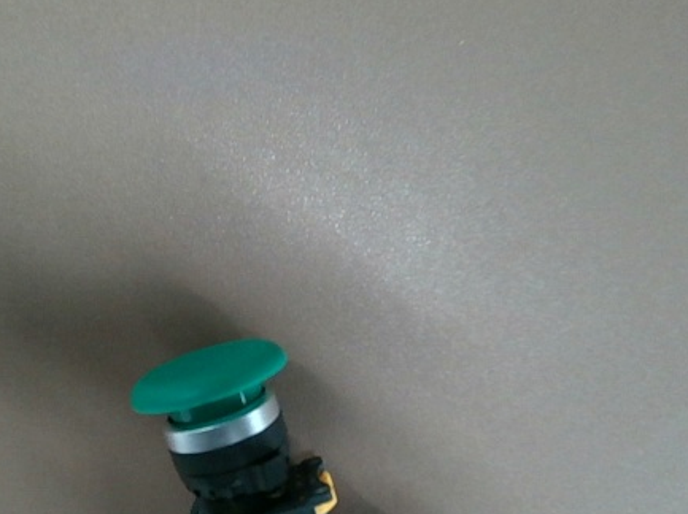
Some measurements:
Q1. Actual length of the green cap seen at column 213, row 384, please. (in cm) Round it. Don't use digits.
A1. four centimetres

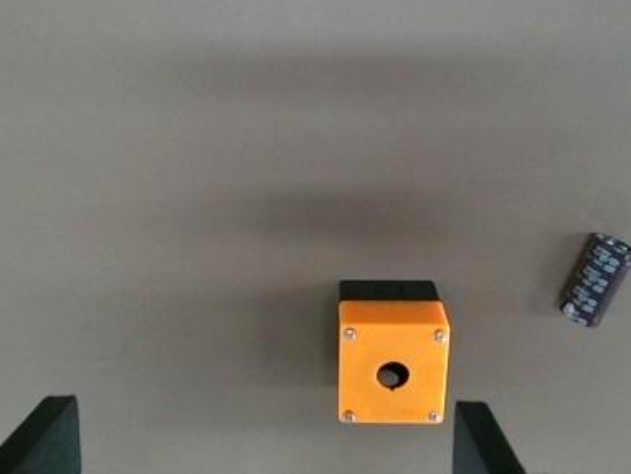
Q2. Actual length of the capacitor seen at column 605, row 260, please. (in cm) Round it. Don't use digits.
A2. six centimetres

